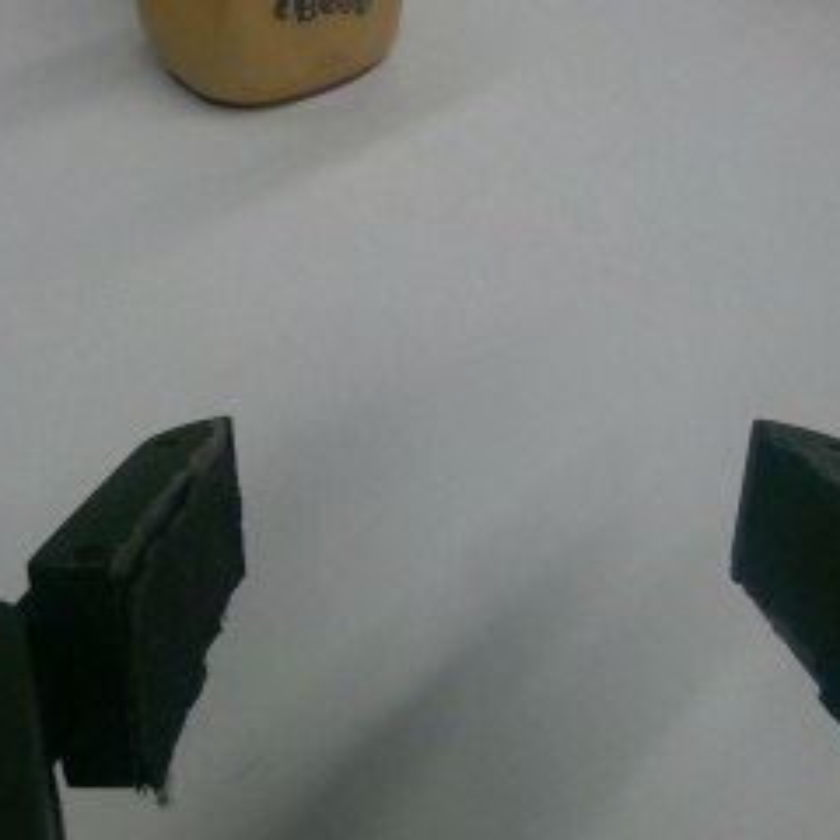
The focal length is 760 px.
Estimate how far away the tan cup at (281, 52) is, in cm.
24.1
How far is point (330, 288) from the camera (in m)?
0.208
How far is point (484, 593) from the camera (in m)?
0.167
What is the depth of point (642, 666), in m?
0.161
